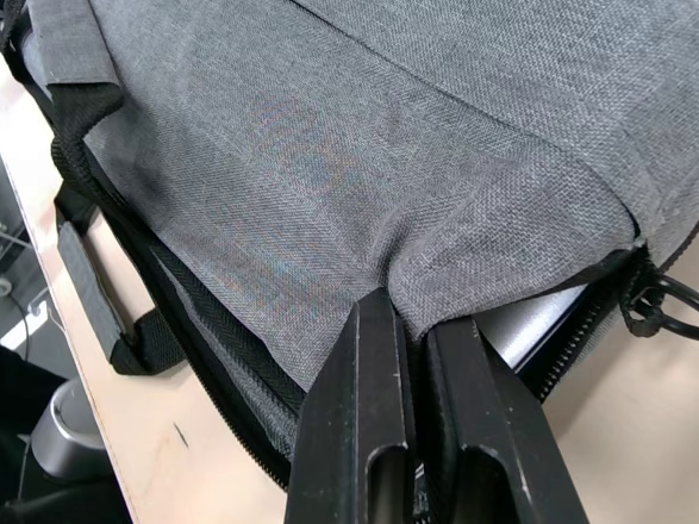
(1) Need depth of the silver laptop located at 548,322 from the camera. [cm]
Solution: 8.6
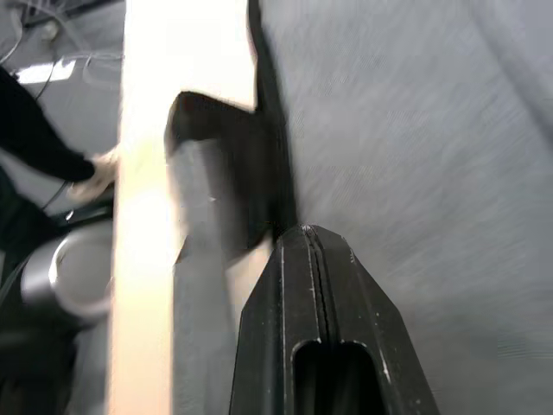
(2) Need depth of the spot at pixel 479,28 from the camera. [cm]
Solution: 15.3
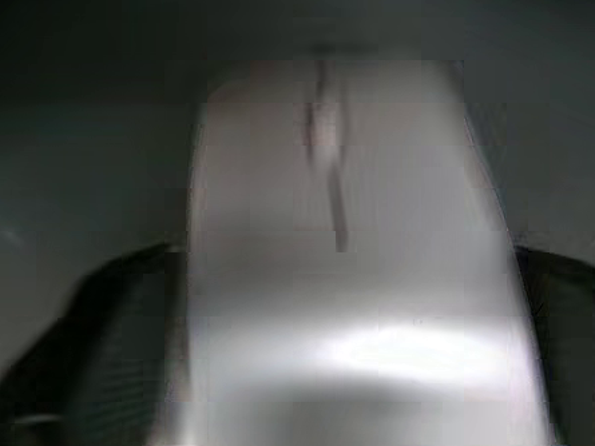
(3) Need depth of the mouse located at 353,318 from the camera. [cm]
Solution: 8.1
